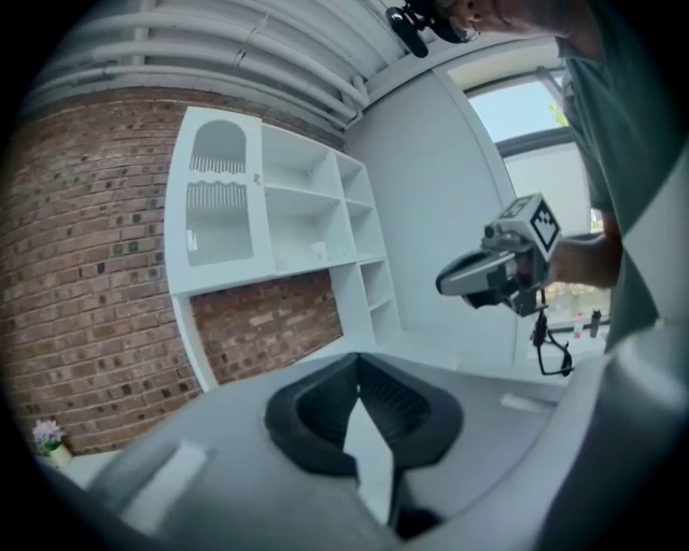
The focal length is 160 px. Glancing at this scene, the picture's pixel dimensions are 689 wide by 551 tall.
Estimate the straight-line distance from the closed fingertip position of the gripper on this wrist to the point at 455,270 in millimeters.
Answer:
164

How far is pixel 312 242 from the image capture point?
88.0 cm

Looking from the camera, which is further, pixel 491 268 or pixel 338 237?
pixel 338 237

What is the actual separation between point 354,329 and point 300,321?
0.299m

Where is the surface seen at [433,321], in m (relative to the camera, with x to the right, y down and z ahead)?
(0.603, 0.344, 1.087)

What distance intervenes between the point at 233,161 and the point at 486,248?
77.5 centimetres

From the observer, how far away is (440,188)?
93.7 cm

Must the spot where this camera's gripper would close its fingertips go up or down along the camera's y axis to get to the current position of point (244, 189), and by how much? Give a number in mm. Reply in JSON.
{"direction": "up", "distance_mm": 325}

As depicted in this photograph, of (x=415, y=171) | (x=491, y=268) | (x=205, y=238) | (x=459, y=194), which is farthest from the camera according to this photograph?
(x=415, y=171)

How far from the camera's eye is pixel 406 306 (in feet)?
3.974

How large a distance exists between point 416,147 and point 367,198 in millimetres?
590

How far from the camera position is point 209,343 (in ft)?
1.685

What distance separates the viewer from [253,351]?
2.107 ft

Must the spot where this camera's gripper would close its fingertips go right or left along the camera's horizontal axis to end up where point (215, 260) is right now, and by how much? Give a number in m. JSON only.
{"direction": "left", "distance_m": 0.454}

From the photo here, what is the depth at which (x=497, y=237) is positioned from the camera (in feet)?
0.594

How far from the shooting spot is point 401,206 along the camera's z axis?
1.133 m

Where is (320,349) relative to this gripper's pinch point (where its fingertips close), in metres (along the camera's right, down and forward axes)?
(-0.172, 0.354, 0.714)

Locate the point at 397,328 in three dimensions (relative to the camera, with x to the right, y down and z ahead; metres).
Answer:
(0.301, 0.350, 0.987)

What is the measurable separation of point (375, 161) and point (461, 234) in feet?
2.959

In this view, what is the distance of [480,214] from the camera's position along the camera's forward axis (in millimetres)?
812

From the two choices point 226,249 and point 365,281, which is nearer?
point 226,249

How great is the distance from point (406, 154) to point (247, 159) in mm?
1110

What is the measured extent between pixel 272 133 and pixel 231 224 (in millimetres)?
448

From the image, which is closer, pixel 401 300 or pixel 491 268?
pixel 491 268

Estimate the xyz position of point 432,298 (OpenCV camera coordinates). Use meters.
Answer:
(0.579, 0.174, 1.077)

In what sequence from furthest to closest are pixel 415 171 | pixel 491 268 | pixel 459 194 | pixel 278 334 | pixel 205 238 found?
pixel 415 171 → pixel 459 194 → pixel 278 334 → pixel 205 238 → pixel 491 268

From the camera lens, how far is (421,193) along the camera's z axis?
1.024 metres
